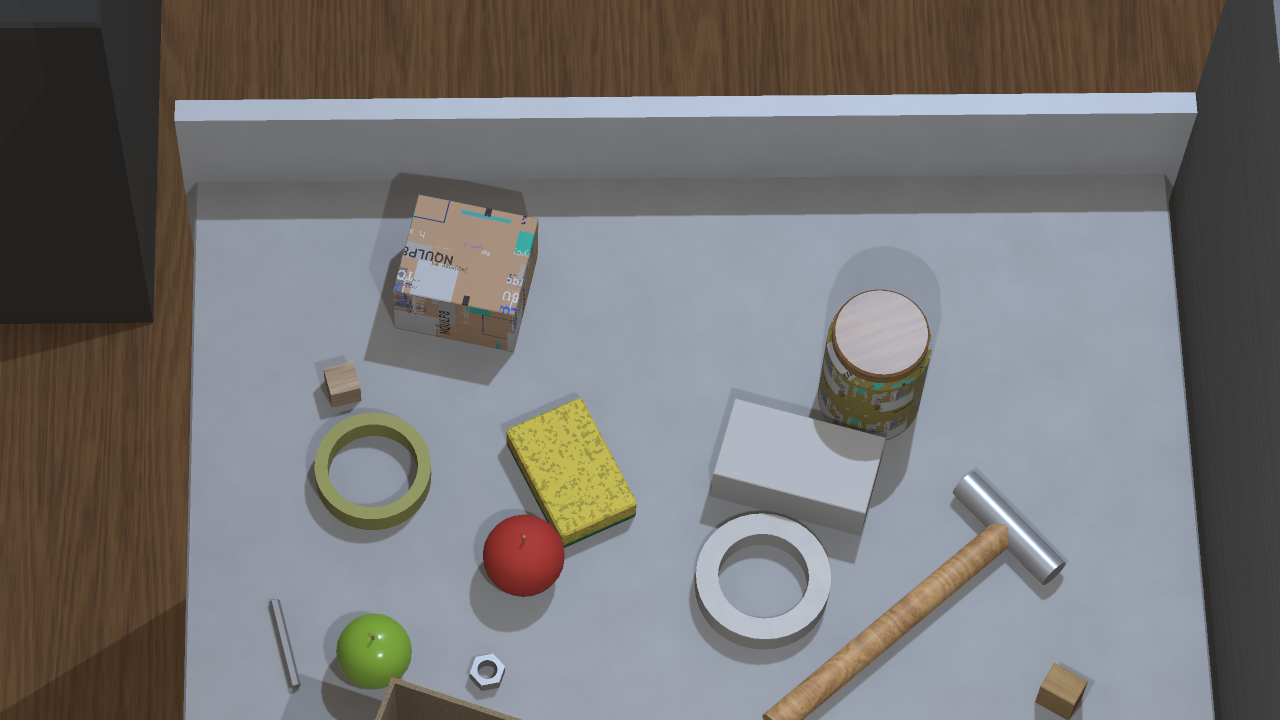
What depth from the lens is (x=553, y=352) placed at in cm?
353.4

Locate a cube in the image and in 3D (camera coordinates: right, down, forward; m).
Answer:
[342,384], at (-0.252, 0.021, 3.486)

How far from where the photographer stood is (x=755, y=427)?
3.46 meters

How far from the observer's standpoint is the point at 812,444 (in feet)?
11.32

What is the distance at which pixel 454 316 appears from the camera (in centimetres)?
349.2

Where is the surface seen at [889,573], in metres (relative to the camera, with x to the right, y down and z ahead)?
(0.210, 0.180, 3.457)

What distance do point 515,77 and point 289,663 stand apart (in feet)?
4.71

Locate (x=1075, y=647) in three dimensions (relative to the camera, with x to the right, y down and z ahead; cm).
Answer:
(36.4, 24.0, 343.4)

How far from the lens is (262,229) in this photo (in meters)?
3.58

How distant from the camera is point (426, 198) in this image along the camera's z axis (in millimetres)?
3509

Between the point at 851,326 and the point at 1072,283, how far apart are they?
268 millimetres

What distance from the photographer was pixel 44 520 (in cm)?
445.6

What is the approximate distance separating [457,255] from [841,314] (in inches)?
13.19

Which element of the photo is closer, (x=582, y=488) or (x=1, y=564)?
(x=582, y=488)

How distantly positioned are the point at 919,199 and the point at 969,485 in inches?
11.30

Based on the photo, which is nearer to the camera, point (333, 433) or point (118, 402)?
point (333, 433)

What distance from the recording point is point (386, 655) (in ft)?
11.01
